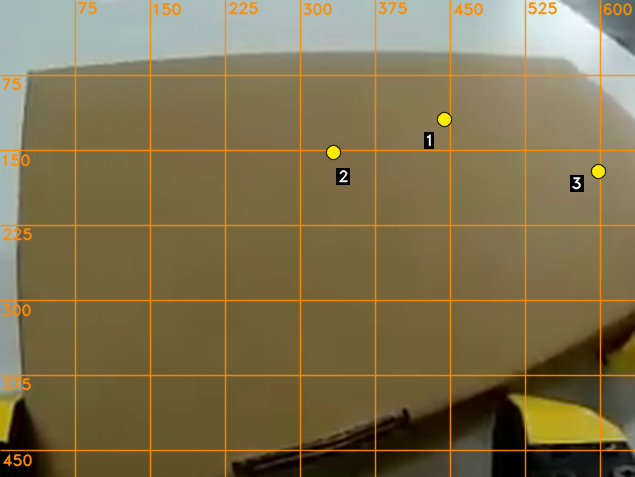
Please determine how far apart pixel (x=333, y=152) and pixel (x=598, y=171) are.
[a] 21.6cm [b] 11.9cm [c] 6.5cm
[b] 11.9cm
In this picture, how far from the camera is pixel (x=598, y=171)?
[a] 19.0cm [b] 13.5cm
[a] 19.0cm
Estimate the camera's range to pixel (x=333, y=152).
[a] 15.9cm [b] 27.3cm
[a] 15.9cm
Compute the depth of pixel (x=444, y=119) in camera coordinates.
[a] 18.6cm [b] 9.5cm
[a] 18.6cm
